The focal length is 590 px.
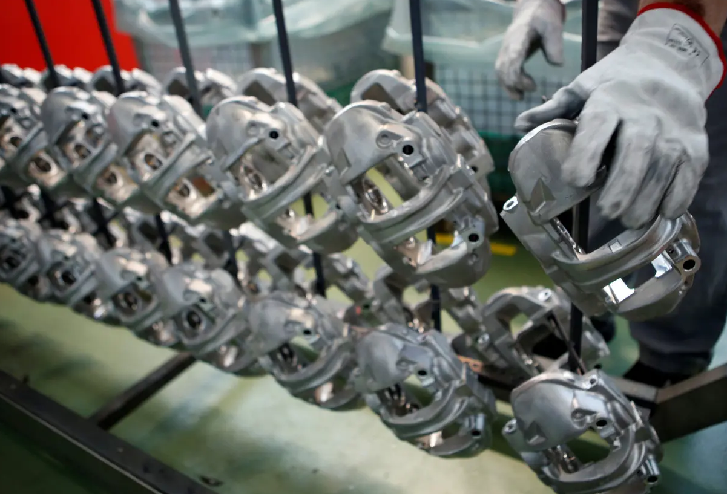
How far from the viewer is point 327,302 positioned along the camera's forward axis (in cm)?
117

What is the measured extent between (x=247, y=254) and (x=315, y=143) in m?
0.61

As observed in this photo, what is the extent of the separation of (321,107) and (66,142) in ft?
1.78

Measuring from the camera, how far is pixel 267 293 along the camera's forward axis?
1214 mm

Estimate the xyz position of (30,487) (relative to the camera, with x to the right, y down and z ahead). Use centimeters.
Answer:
(-77, 56, 135)

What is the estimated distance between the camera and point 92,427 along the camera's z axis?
1318mm

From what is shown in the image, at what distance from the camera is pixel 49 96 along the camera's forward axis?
47.5 inches

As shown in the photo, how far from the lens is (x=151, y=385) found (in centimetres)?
152

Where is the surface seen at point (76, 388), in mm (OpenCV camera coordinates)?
(-815, 402, 1665)

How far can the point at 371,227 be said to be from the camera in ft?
2.75

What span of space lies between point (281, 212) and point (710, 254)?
873 mm

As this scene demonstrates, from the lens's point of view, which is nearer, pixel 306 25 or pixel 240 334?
pixel 240 334

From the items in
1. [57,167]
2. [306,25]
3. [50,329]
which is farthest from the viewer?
[306,25]

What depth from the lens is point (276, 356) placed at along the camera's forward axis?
1154mm

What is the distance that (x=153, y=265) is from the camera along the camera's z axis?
1.28 metres

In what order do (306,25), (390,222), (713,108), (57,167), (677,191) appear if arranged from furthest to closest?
(306,25) > (57,167) > (713,108) > (390,222) > (677,191)

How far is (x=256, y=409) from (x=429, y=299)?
604 mm

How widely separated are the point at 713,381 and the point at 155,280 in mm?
1083

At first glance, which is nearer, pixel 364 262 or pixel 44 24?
pixel 364 262

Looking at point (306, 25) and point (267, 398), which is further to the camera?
point (306, 25)

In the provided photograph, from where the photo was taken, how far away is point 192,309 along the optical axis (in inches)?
48.0

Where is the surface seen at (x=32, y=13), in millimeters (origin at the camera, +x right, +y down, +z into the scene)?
(-728, -514, 1294)

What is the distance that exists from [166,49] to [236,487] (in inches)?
101
